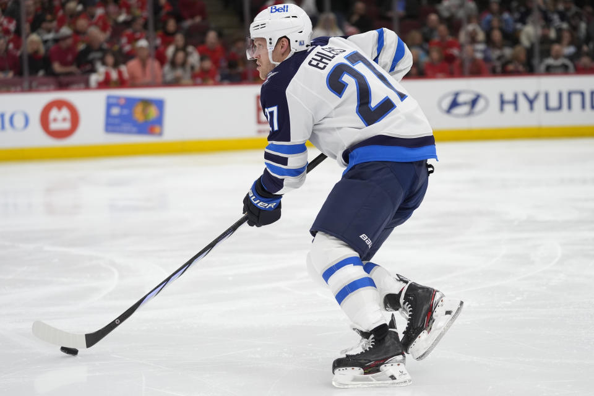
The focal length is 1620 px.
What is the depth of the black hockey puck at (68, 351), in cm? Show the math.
Edges: (60, 350), (78, 352)
True size ≈ 5.7 cm
Apparent size = √((78 - 60)² + (352 - 350)²) = 18 px
Depth = focal length · true size / apparent size = 1620 · 5.7 / 18 = 513.0 cm
